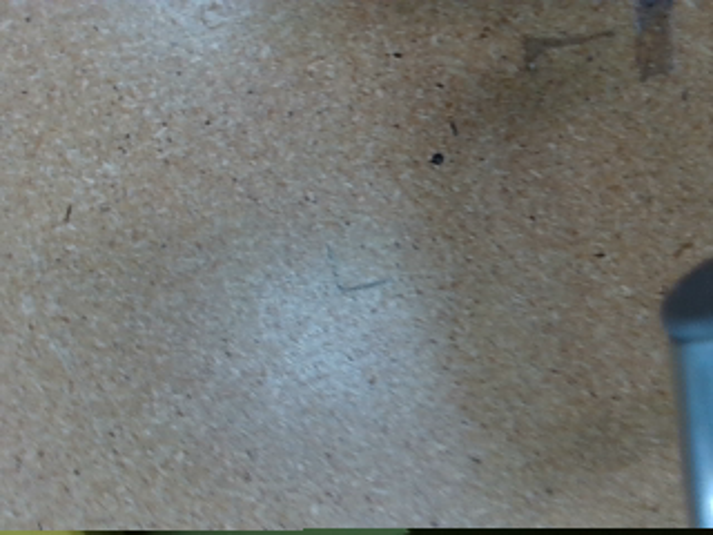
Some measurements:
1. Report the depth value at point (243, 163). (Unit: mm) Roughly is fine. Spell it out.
Two hundred seven millimetres.
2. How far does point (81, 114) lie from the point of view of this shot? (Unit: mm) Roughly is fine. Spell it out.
Two hundred three millimetres.
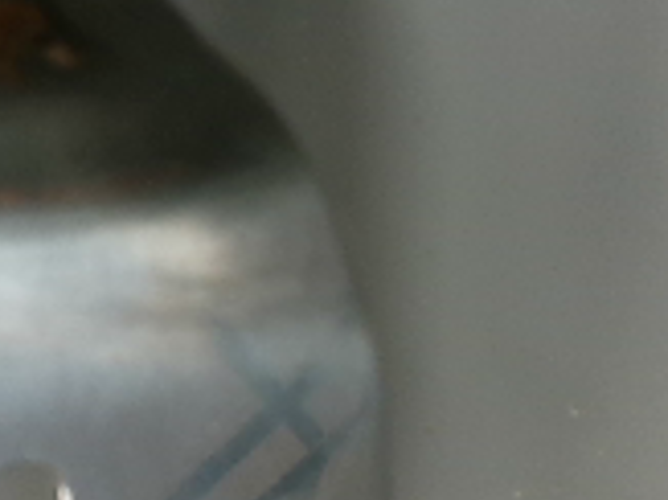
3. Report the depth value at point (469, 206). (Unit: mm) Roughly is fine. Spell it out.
One hundred thirty-four millimetres.
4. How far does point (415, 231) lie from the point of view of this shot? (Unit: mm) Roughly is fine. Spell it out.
One hundred thirty-three millimetres.
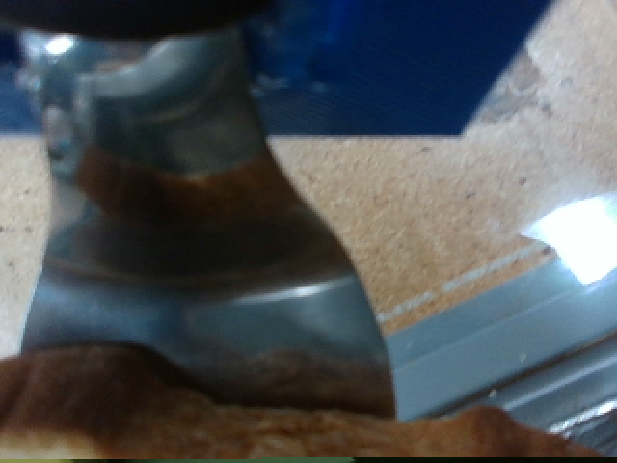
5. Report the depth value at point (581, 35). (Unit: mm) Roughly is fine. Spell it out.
Two hundred twenty-nine millimetres.
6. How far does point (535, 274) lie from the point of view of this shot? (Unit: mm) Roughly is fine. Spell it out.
One hundred sixty-one millimetres.
